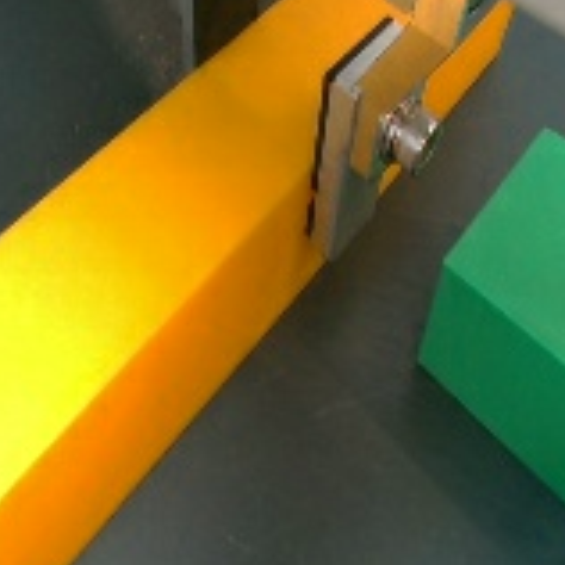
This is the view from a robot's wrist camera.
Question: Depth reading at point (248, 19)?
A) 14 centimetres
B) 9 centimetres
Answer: A

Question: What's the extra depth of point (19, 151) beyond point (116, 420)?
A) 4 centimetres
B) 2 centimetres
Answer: A

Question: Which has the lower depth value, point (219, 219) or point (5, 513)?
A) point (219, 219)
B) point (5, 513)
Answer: B

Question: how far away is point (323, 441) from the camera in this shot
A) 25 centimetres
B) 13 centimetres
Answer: B

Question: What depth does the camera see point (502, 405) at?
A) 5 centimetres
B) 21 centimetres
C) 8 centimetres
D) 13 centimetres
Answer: D

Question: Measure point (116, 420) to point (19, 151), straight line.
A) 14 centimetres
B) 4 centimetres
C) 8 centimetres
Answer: C

